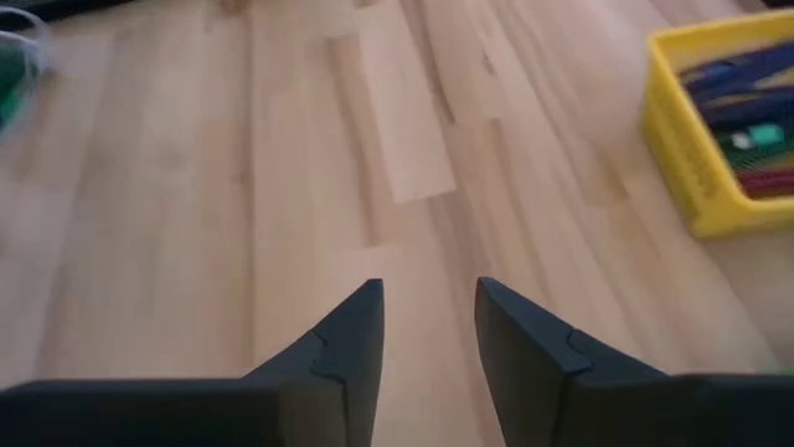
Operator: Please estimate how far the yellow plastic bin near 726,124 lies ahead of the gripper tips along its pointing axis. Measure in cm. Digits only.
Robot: 12.2
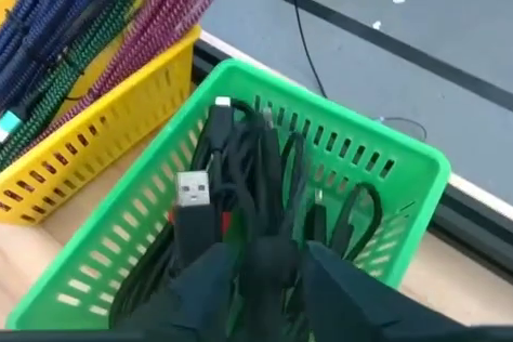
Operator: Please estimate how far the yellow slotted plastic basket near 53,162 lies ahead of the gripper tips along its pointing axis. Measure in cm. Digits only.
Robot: 7.0
